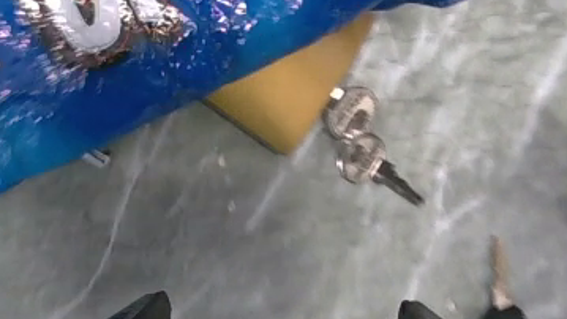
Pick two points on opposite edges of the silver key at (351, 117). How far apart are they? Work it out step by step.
Actual span ≈ 1.7 cm
Edge pixels: (351, 87), (351, 136)
Apparent span = 136 − 87 = 49 px
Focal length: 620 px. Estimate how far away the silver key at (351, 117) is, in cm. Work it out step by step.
Depth = focal length × actual span ÷ apparent span = 620 × 1.7 ÷ 49 = 21.5 cm
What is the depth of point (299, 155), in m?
0.222
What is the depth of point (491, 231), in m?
0.271
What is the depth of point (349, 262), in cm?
24.1
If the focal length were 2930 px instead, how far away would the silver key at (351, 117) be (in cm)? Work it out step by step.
Depth = focal length × actual span ÷ apparent span = 2930 × 1.7 ÷ 49 = 101.7 cm
